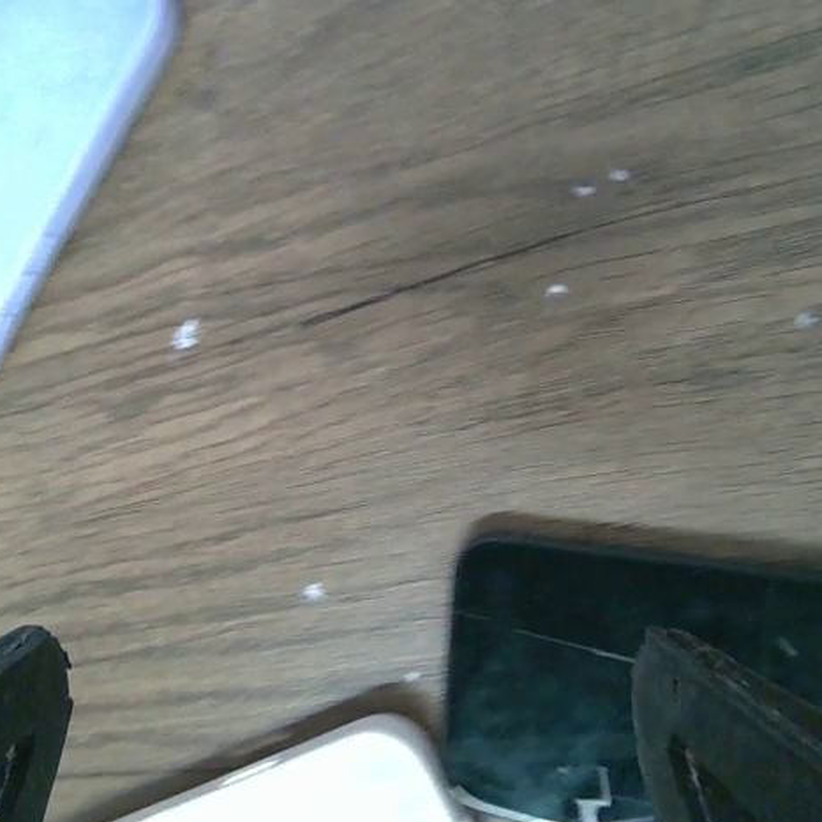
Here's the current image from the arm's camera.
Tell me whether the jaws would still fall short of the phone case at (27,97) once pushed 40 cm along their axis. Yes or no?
no
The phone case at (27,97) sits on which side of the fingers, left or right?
left
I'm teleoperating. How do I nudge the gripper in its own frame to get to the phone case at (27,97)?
left by 10.7 cm; up by 7.4 cm; forward by 17.6 cm
